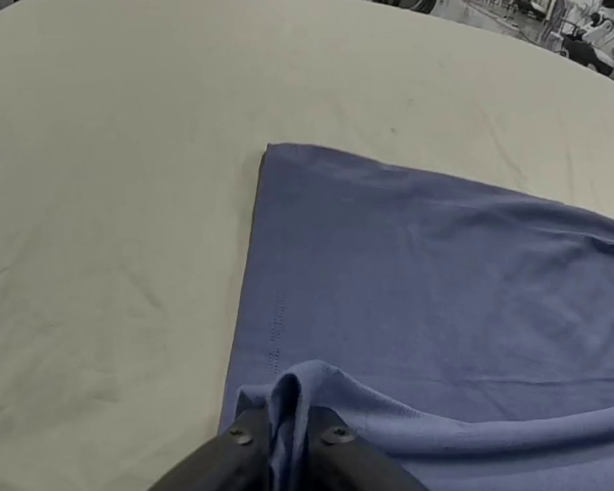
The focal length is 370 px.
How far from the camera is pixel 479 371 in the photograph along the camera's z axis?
0.561ft

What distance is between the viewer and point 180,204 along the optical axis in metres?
0.218

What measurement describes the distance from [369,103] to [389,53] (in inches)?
7.37

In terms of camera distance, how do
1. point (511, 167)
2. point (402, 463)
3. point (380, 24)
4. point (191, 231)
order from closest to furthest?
point (402, 463) → point (191, 231) → point (511, 167) → point (380, 24)

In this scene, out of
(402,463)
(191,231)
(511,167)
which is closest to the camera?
(402,463)

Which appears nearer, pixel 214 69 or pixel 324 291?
pixel 324 291

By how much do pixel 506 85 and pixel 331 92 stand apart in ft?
1.027

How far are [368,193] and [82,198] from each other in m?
0.190

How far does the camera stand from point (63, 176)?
0.222m

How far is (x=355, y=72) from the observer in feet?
1.300

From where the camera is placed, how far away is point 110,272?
17.9 cm

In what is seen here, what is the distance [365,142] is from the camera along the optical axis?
11.49 inches

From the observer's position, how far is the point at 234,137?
27.3cm

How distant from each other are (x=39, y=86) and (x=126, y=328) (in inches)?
13.00

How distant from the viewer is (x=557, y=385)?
169mm

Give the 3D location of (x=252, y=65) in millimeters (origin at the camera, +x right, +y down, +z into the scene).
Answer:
(-58, -197, 374)

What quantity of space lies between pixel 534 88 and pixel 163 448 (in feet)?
2.184

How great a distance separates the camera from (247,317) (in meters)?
0.175

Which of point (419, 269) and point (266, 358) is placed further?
point (419, 269)

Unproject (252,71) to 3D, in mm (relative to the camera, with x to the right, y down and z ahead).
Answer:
(-56, -185, 364)

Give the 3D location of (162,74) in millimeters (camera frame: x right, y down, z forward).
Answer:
(-148, -178, 340)

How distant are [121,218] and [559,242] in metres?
0.307
